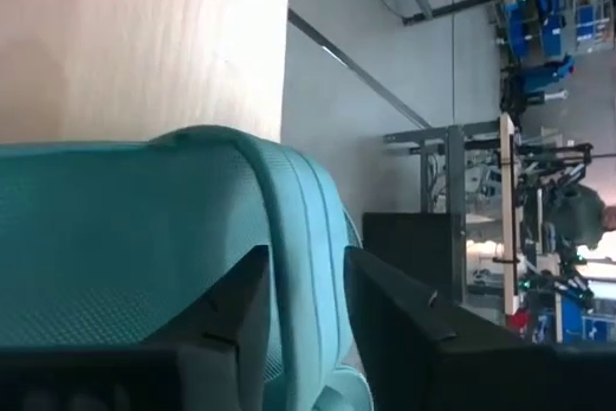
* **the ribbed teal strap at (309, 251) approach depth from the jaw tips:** 12 millimetres
